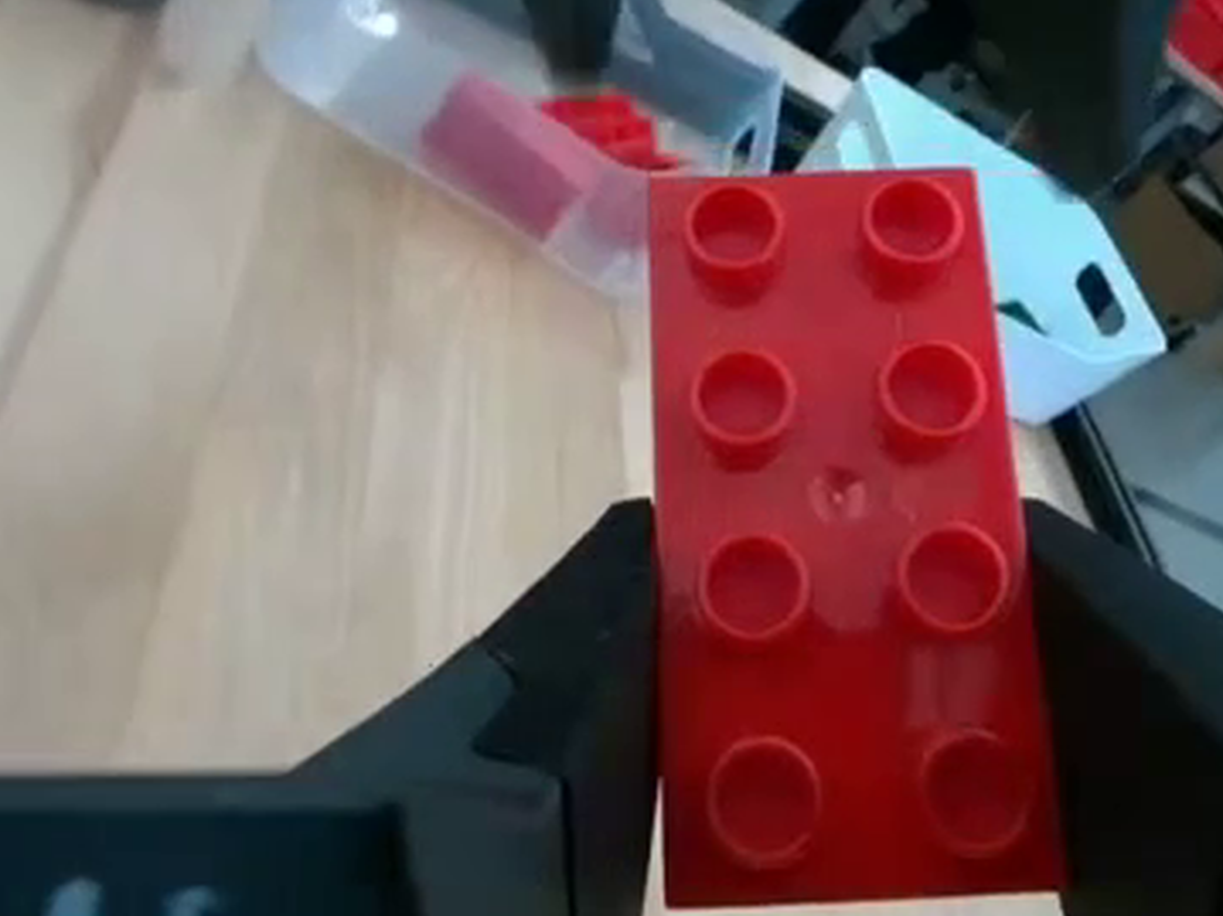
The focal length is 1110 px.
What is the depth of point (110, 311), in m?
0.293
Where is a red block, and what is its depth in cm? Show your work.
Position in the image: (853, 699)
Edges: (843, 176), (864, 898)
Apparent size = √((864 − 843)² + (898 − 176)²) = 722 px
Real size ≈ 6.2 cm
Depth = focal length × real size / apparent size = 1110 × 6.2 / 722 = 9.5 cm
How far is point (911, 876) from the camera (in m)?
0.085
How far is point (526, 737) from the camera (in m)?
0.063
